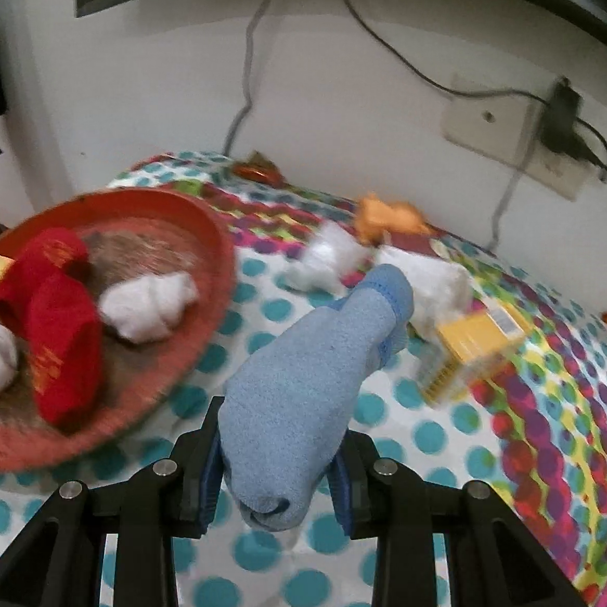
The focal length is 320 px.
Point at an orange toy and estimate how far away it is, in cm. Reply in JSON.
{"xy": [377, 217], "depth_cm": 28.6}
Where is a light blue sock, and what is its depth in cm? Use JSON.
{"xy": [287, 409], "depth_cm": 8.2}
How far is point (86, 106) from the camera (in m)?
0.478
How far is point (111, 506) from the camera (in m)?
0.064
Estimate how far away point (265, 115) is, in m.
0.356
